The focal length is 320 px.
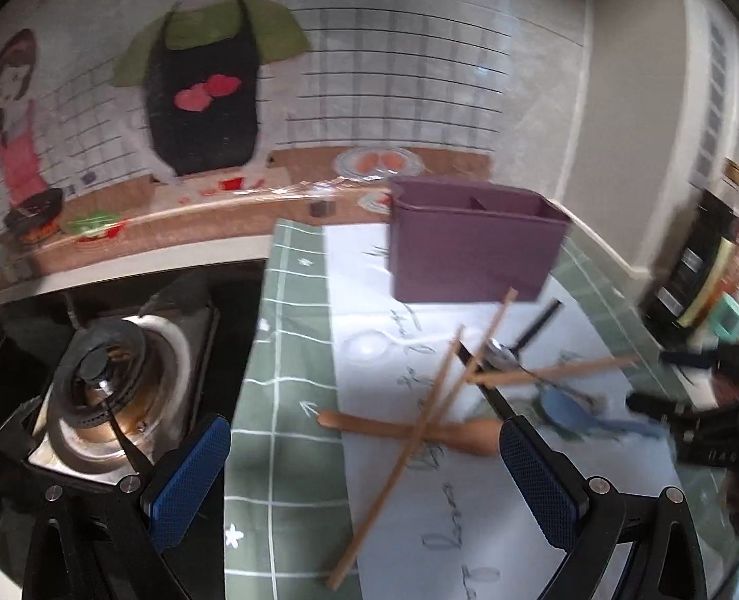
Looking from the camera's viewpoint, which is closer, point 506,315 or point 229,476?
point 229,476

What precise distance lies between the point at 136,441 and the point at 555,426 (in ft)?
1.09

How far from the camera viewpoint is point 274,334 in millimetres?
261

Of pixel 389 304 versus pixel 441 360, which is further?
pixel 389 304

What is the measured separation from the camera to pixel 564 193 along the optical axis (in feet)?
1.46

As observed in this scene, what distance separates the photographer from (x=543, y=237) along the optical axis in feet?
0.92

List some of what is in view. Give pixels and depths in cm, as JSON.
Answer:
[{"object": "purple utensil holder", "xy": [471, 246], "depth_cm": 28.3}, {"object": "green-and-white cloth", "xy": [289, 468], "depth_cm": 17.7}, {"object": "wooden spoon", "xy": [404, 430], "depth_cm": 21.0}, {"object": "blue spoon", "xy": [566, 410], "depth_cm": 21.7}, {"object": "gas stove", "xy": [113, 384], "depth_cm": 18.8}]

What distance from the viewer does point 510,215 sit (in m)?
0.26

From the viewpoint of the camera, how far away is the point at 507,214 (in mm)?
262

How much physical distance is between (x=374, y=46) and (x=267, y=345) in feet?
1.18

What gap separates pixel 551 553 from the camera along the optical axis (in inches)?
5.28

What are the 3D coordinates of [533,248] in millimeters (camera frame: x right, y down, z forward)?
(163, -54, 288)

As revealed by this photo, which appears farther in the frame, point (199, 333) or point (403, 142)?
point (403, 142)

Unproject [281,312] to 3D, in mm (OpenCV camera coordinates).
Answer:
(-81, 11, 286)

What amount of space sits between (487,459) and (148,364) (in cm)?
27.5

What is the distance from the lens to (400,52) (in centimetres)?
30.6

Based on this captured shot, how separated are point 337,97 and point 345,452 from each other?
38.1 cm

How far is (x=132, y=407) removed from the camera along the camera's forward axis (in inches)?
7.33
